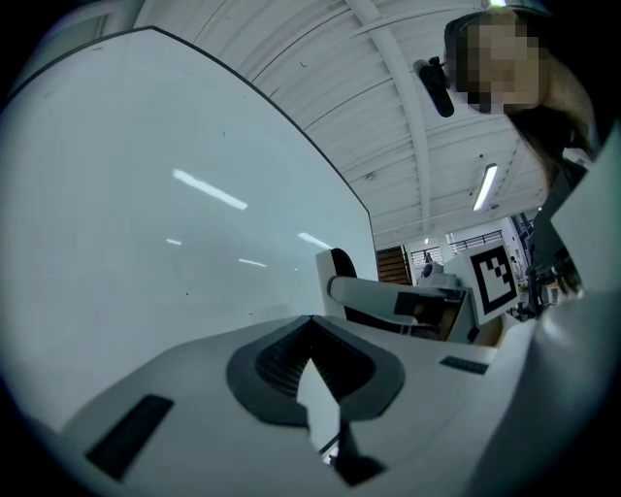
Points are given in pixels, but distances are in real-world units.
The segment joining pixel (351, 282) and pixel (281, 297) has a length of 135mm.
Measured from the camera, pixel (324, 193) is 437mm away.
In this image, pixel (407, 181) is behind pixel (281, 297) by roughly 1632mm.
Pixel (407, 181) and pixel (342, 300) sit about 2460mm from each other.
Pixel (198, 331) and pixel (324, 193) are 439mm apart.
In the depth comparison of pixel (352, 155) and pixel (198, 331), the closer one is pixel (198, 331).
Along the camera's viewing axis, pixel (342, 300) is 133mm out.
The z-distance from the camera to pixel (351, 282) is 133mm.
